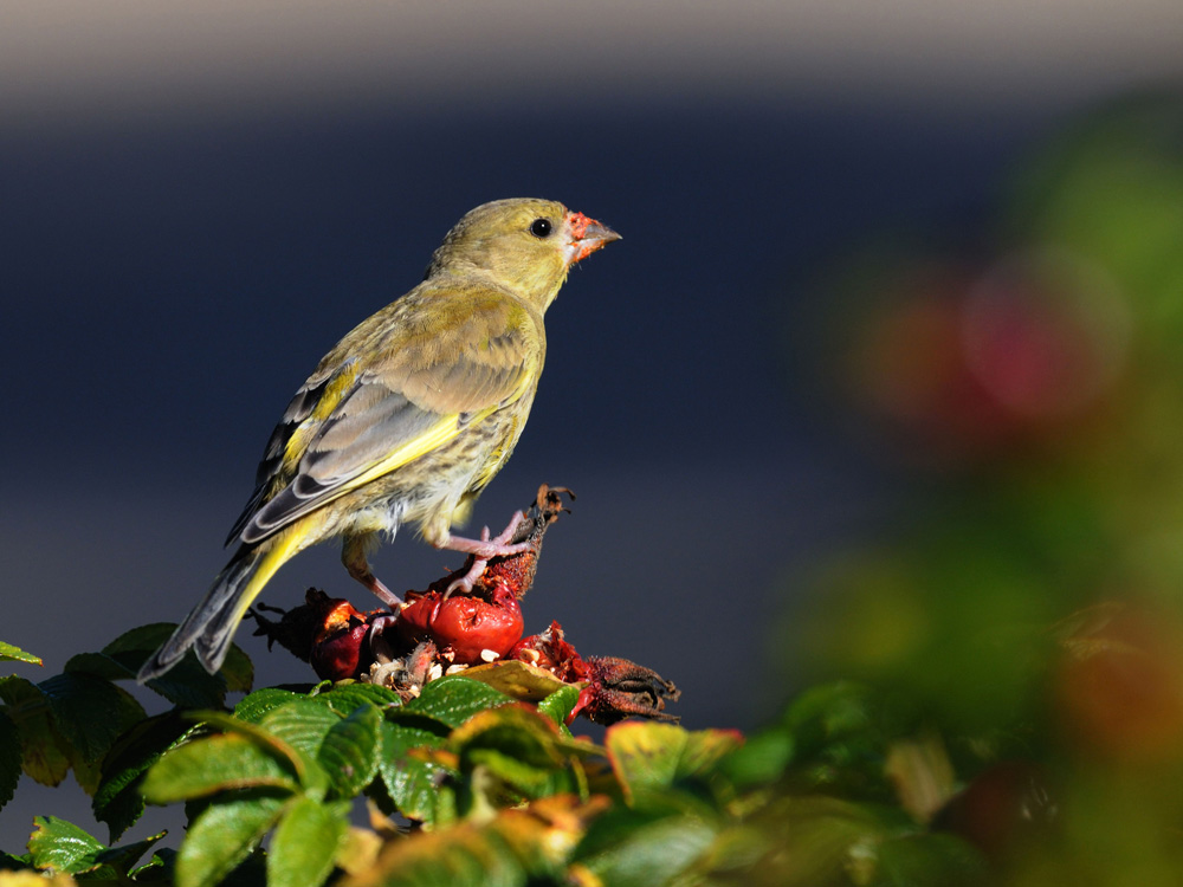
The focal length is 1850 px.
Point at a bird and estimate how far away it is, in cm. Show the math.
Pixel: (403, 418)
Opposite edges: (144, 680), (574, 212)
Size in pixels = √((574 - 144)² + (680 - 212)²) = 636 px
Real size ≈ 13.6 cm
Depth = focal length × real size / size in pixels = 1850 × 13.6 / 636 = 39.6 cm
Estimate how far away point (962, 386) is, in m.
0.18
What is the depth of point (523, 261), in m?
0.45
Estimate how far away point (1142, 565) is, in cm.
18.1
